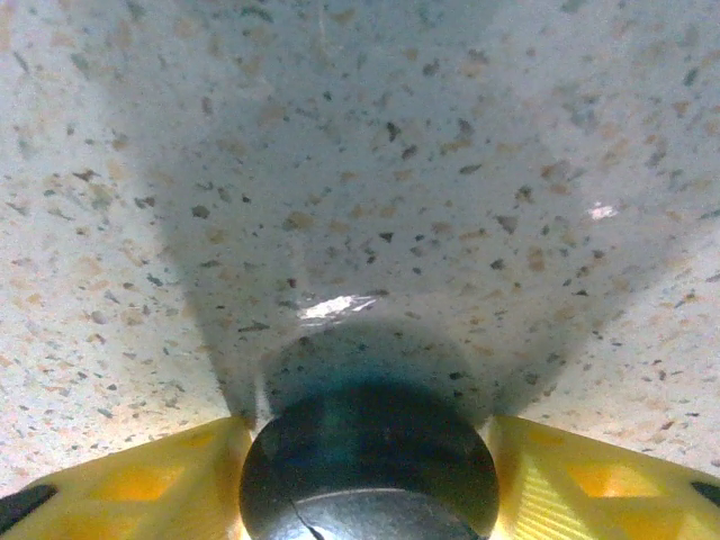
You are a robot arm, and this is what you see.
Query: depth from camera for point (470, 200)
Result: 62 mm
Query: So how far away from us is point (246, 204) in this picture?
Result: 63 mm
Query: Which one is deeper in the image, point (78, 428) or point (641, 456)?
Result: point (78, 428)
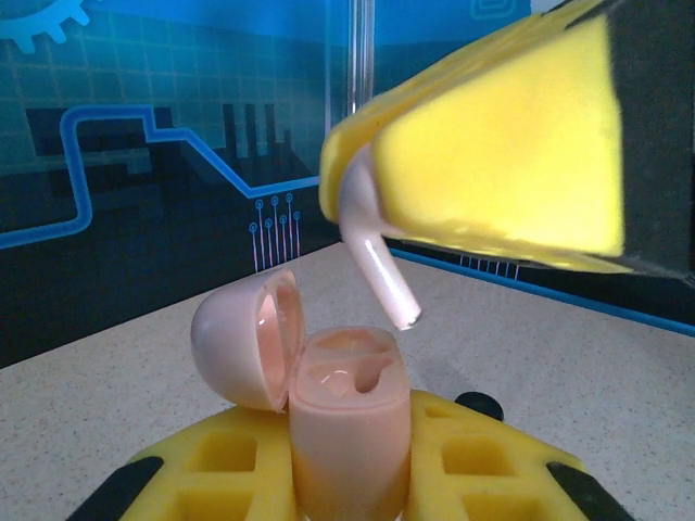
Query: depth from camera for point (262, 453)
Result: 63 mm
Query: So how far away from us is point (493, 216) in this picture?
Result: 62 mm
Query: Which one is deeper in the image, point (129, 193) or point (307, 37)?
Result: point (307, 37)
